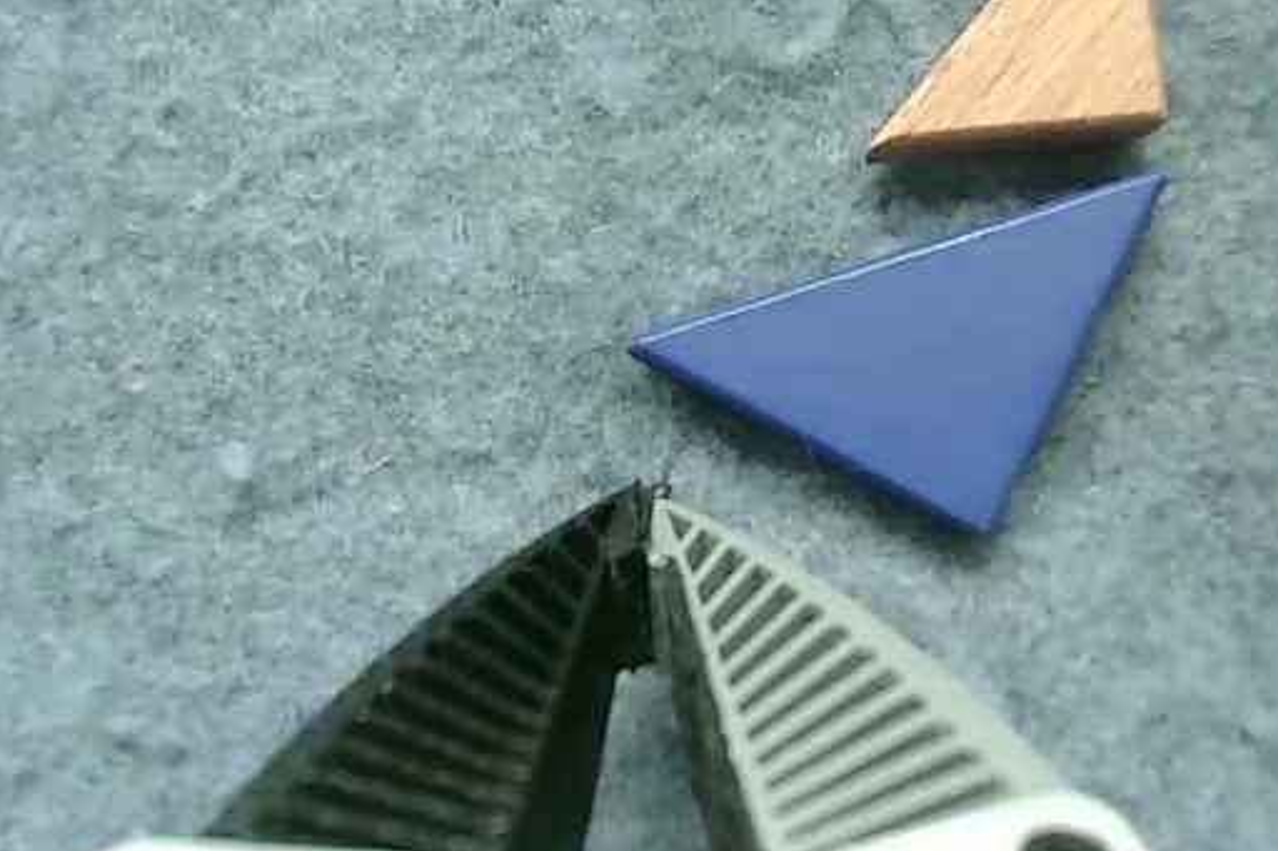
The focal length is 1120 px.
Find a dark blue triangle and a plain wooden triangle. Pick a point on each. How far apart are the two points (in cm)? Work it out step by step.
Dark blue triangle: pixel (914, 358), depth ≈ 12.9 cm
Plain wooden triangle: pixel (1049, 31), depth ≈ 13.1 cm
Difference across the image ≈ 4.1 cm
Depth difference = 13.1 - 12.9 = 0.2 cm
Distance = sqrt(difference across the image^2 + depth difference^2) = sqrt(4.1^2 + 0.2^2) = 4.1 cm
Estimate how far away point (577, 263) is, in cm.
14.4
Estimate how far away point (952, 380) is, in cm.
12.9
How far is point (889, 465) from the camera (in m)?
0.128
